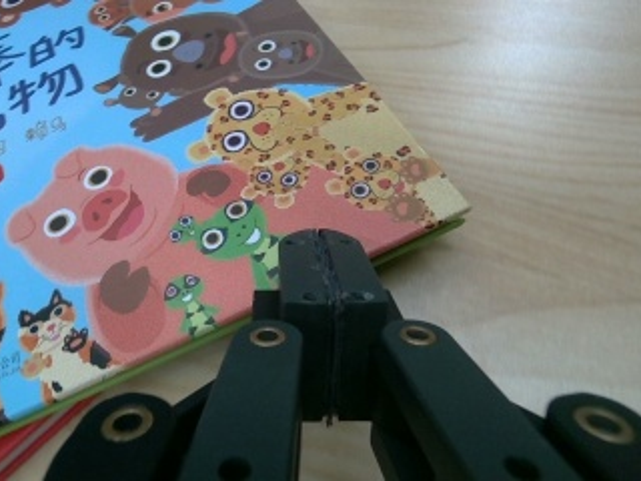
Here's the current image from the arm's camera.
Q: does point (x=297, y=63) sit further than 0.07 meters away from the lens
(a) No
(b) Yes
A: (b) Yes
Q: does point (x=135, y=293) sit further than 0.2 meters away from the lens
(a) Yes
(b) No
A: (b) No
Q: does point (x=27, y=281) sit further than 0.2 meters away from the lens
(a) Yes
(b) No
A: (b) No
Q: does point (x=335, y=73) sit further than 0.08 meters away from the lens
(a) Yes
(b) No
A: (a) Yes
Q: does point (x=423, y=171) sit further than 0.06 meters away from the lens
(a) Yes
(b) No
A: (a) Yes
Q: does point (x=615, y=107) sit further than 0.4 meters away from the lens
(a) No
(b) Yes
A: (a) No
